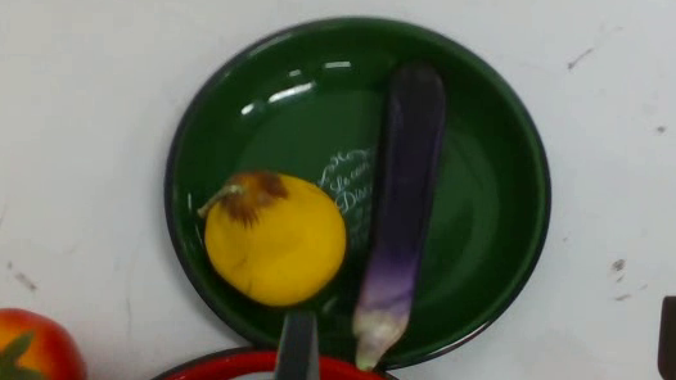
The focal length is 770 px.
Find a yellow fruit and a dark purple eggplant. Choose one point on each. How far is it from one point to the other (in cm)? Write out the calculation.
Yellow fruit: at (275, 229), depth ≈ 39.3 cm
Dark purple eggplant: at (409, 149), depth ≈ 45.1 cm
Difference in the image plane ≈ 8.5 cm
Depth difference = 45.1 - 39.3 = 5.8 cm
Straight-line distance = √(difference in the image plane² + depth difference²) = √(8.5² + 5.8²) = 10.3 cm
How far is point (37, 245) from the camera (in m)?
0.460
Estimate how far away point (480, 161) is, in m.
0.485
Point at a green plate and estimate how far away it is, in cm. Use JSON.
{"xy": [292, 107], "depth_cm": 49.7}
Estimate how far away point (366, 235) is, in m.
0.467
